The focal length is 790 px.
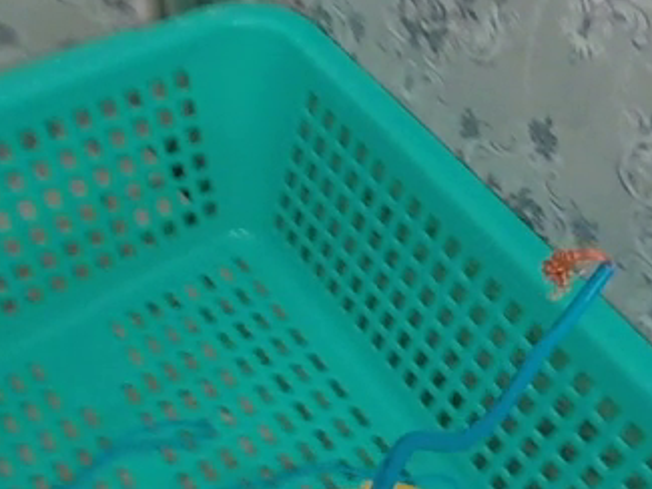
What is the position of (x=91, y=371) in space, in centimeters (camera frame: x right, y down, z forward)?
(-9.7, 5.3, 32.8)

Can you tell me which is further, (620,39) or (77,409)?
(77,409)

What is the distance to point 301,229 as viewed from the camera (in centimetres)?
34.6

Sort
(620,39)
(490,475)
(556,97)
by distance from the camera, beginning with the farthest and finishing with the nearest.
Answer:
1. (490,475)
2. (556,97)
3. (620,39)

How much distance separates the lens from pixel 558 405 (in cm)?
25.9

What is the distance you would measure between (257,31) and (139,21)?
0.087 meters

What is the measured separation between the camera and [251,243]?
0.369 meters

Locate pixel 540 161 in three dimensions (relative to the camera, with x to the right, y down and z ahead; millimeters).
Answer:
(67, -26, 242)

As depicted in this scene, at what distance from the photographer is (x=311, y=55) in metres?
0.304

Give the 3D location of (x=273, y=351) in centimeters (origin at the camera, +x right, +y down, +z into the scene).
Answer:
(-2.2, 4.6, 34.0)

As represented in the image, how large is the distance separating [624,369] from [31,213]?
0.224 meters

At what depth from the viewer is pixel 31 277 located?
1.062ft

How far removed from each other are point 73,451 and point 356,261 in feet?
0.438

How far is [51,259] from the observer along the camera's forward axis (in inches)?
12.90

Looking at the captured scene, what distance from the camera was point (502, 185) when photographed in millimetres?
264

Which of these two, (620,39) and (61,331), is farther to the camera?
(61,331)

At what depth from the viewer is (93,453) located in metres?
0.308

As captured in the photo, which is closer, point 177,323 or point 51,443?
point 51,443

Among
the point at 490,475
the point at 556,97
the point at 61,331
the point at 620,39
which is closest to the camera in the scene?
the point at 620,39

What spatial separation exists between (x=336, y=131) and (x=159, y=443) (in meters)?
0.141

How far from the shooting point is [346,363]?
0.337 metres

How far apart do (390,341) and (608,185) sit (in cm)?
12.5

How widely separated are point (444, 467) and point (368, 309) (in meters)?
0.070
